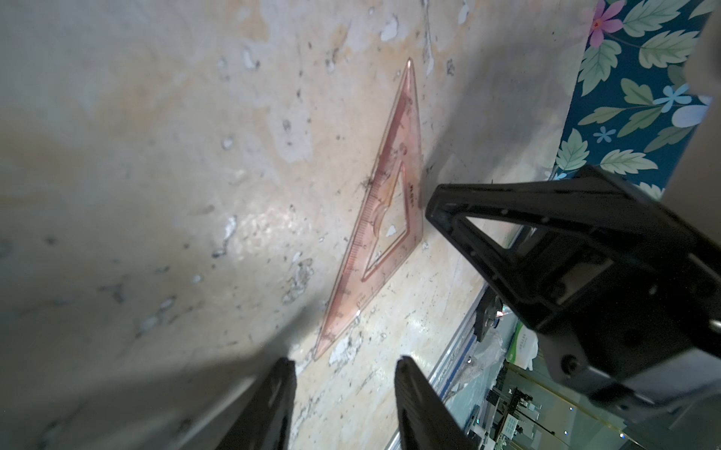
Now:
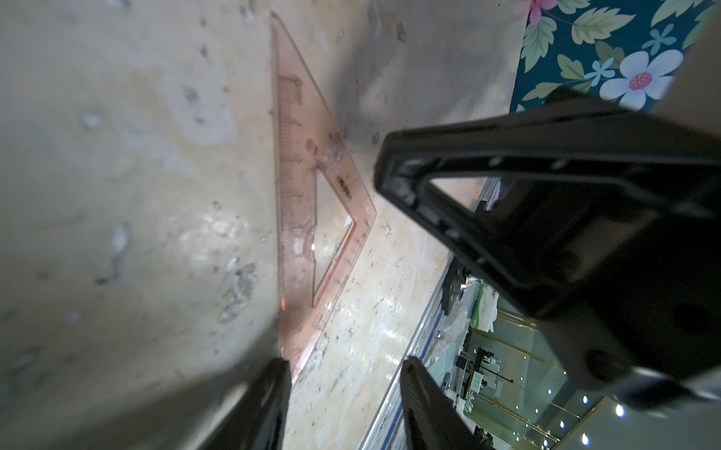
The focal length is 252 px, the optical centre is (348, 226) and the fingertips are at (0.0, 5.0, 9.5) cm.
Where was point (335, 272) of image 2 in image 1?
[374, 277]
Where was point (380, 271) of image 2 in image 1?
[414, 283]
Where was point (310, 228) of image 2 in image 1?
[357, 235]
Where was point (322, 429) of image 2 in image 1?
[348, 425]
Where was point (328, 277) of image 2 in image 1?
[368, 280]
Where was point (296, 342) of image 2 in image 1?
[334, 332]
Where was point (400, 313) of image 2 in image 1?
[431, 329]
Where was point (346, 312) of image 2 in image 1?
[380, 316]
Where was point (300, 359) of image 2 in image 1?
[335, 350]
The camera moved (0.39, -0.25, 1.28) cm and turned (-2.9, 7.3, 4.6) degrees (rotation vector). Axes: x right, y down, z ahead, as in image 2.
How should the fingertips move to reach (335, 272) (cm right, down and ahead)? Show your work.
Match in image 1: (374, 277)
Lens distortion: small
Without the rotation = (374, 277) rotated by (2.9, -7.3, -4.6) degrees = (345, 263)
Disparity in x = 345 - 335 = 10 px
Pixels from centre = 345 - 348 = -3 px
Depth = (focal length * move right - pixels from centre * move ahead) / disparity = (252 * 0.39 - (-3) * 1.28) / 10 = (98.28 - (-3.84)) / 10 = 102.12 / 10 = 10.2 cm
Right of the camera: about -0.5 cm
Down from the camera: about 1.7 cm
Offset = (right, down, depth) - fingertips = (-0.5, 1.7, 10.2) - (0.0, 5.0, 9.5) = (-0.5, -3.3, 0.7) cm
Between the fingers? no
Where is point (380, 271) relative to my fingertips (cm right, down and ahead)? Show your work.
Match in image 1: (414, 283)
Lens distortion: small
Without the rotation = (414, 283) rotated by (2.9, -7.3, -4.6) degrees = (384, 264)
Disparity in y = 264 - 271 = -7 px, too small to triangulate
Depth by eye: about 14.1 cm
Right of the camera: about 1.8 cm
Down from the camera: about 2.3 cm
Offset = (right, down, depth) - fingertips = (1.8, 2.3, 14.1) - (0.0, 5.0, 9.5) = (1.8, -2.7, 4.6) cm
Between the fingers? no
